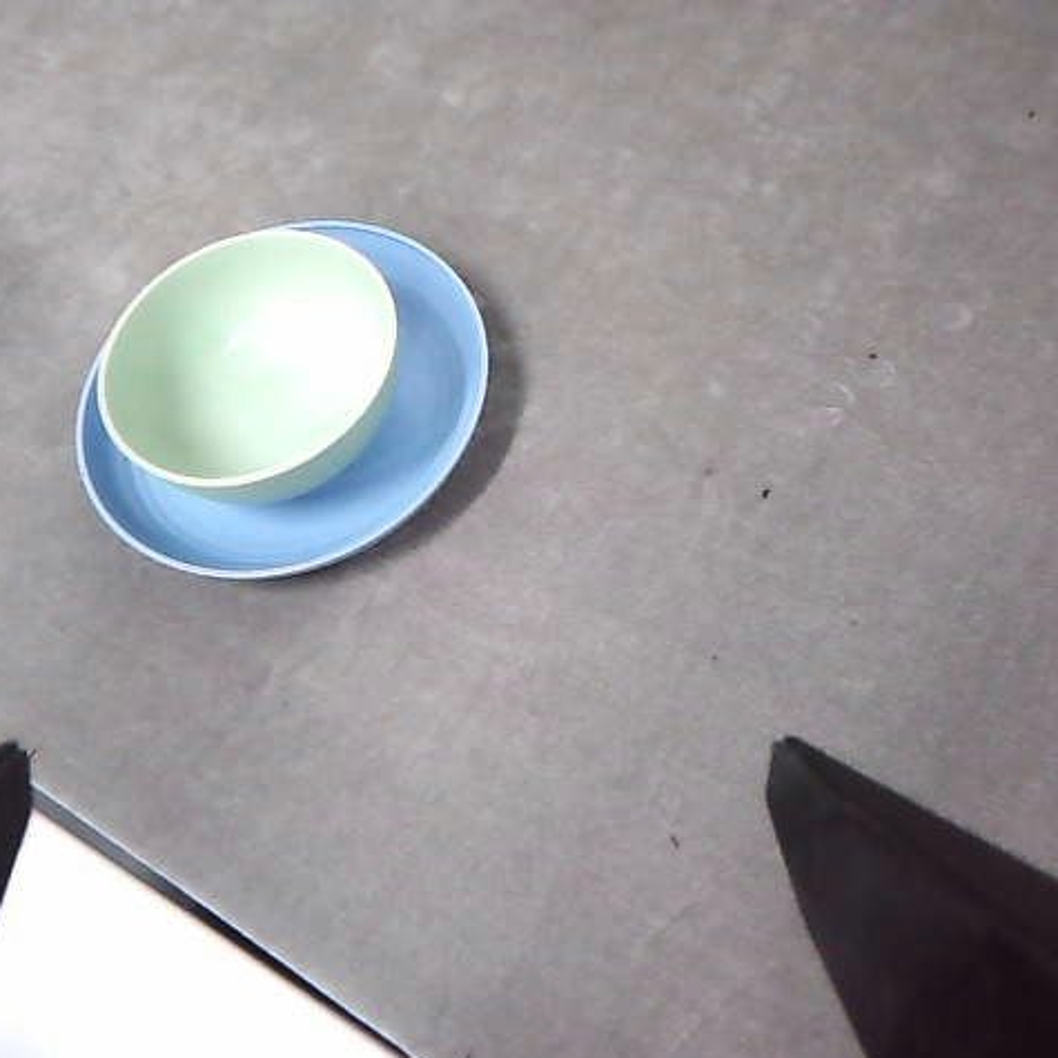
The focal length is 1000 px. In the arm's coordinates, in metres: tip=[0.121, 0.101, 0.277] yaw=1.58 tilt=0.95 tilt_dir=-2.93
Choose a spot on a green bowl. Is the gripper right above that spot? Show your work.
Green bowl: at (250, 361)
Going straight down, the gripper lands at: (602, 1016)
Offset right in the picture ≈ -0.138 m
Offset up in the picture ≈ 0.286 m
Picture right, in the arm's axes = (cos(yaw), sin(yaw)) = (cos(1.58), sin(1.58)) = (-0.009, 1.000)
Picture up, in the arm's axes = (-sin(yaw), cos(yaw)) = (-1.000, -0.009)
Move = offset right · picture right + offset up · picture up = -0.138 · (-0.009, 1.000) + 0.286 · (-1.000, -0.009) = (-0.285, -0.141) m
New position = tip + move = (0.121, 0.101) + (-0.285, -0.141) = (-0.164, -0.040) m
Distance to move = √((-0.285)² + (-0.141)²) = 0.318 m
Lined up (within 0.02 m)? 0.318 ≥ 0.02, so no
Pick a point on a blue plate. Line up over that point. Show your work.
Blue plate: at (190, 533)
Going straight down, the gripper lands at: (602, 1016)
Offset right in the picture ≈ -0.165 m
Offset up in the picture ≈ 0.200 m
Picture right, in the arm's axes = (cos(yaw), sin(yaw)) = (cos(1.58), sin(1.58)) = (-0.009, 1.000)
Picture up, in the arm's axes = (-sin(yaw), cos(yaw)) = (-1.000, -0.009)
Move = offset right · picture right + offset up · picture up = -0.165 · (-0.009, 1.000) + 0.200 · (-1.000, -0.009) = (-0.199, -0.167) m
New position = tip + move = (0.121, 0.101) + (-0.199, -0.167) = (-0.078, -0.066) m
Distance to move = √((-0.199)² + (-0.167)²) = 0.260 m
Already lined up (within 0.02 m)? 0.260 ≥ 0.02, so no
